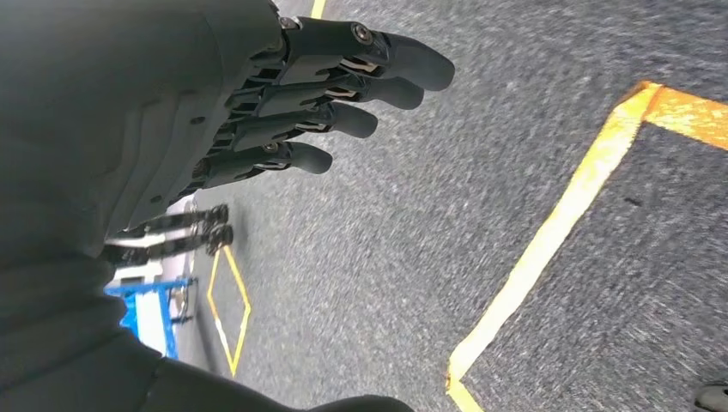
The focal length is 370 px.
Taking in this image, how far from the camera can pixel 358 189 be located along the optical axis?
2.384ft

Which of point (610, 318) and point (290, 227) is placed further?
point (290, 227)

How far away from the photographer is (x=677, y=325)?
0.349 m

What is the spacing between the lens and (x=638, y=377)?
371 millimetres

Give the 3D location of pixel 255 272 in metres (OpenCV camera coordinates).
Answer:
(-0.317, 0.201, 1.076)

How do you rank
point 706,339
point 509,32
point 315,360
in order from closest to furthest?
1. point 706,339
2. point 509,32
3. point 315,360

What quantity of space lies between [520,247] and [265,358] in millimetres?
797

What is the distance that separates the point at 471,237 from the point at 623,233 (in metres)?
0.186

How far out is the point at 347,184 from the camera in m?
0.757

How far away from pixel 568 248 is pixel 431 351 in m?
0.265

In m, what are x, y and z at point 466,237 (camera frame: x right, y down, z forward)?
(0.147, 0.049, 0.534)

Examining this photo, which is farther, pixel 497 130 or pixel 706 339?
pixel 497 130

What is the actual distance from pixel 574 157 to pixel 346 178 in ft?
1.425

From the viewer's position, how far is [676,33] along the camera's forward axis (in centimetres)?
35.9

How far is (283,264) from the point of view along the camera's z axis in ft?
3.103

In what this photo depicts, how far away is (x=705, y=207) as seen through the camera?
1.109 ft

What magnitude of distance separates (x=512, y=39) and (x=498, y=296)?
342 mm

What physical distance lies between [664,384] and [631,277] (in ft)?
0.338

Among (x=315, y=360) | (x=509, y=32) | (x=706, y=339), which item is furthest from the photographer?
(x=315, y=360)

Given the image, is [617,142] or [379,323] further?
[379,323]

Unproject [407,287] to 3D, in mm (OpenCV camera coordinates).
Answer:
(71, 140, 618)

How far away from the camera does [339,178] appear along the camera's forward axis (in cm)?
77.8

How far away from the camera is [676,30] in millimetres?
359
